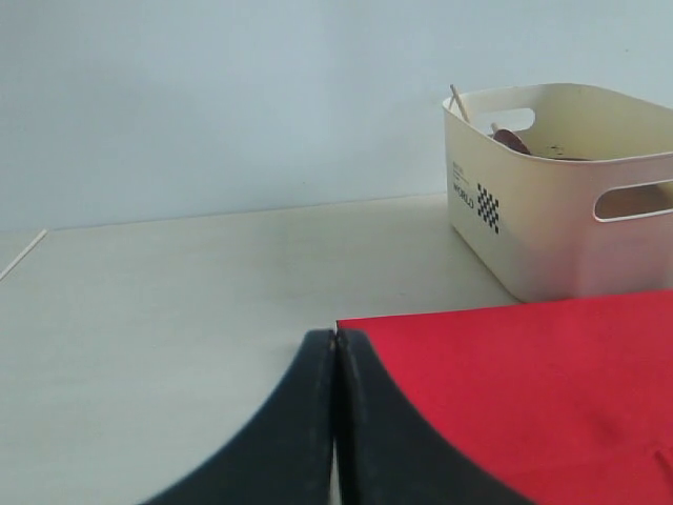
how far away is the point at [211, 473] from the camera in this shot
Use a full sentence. The point at [211, 473] has a depth from the camera of 6.4 cm.
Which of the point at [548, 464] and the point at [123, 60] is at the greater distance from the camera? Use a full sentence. Out of the point at [548, 464] and the point at [123, 60], the one further from the camera is the point at [123, 60].
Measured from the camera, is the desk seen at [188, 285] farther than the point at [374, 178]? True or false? False.
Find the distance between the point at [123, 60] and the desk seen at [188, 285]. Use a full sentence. The point at [123, 60] and the desk seen at [188, 285] are 26.8 cm apart.
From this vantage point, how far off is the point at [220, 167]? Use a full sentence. Relative to the camera, the point at [220, 167] sits at a depth of 65.3 cm.
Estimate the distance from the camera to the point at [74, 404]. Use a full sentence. In this image, the depth of the point at [74, 404] is roughly 39.3 cm.
